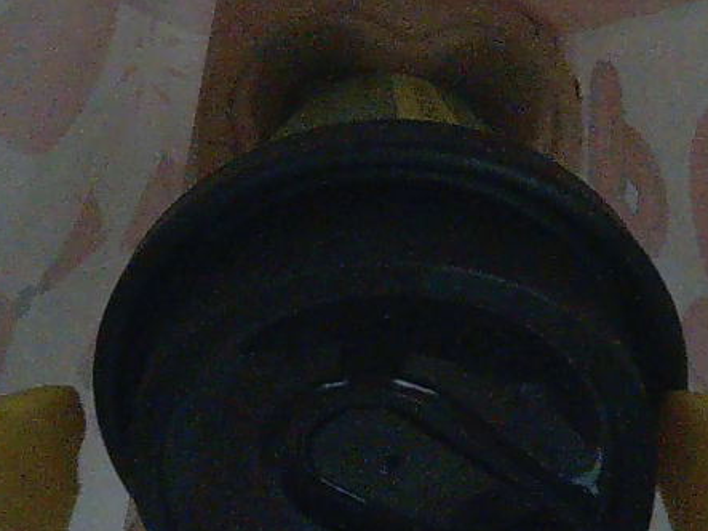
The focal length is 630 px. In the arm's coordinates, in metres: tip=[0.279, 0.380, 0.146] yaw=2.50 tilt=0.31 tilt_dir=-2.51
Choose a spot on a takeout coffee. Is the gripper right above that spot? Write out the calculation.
Takeout coffee: at (390, 351)
Where the gripper would land: (373, 420)
Gap right in the picture ≈ 0.001 m
Gap up in the picture ≈ 0.016 m
Picture right, in the arm's axes = (cos(yaw), sin(yaw)) = (cos(2.50), sin(2.50)) = (-0.801, 0.598)
Picture up, in the arm's axes = (-sin(yaw), cos(yaw)) = (-0.598, -0.801)
Move = gap right · picture right + gap up · picture up = 0.001 · (-0.801, 0.598) + 0.016 · (-0.598, -0.801) = (-0.010, -0.012) m
Target = tip + move = (0.279, 0.380) + (-0.010, -0.012) = (0.269, 0.368) m
Length of the move = √((-0.010)² + (-0.012)²) = 0.016 m
Lined up (within 0.02 m)? 0.016 < 0.02, so yes
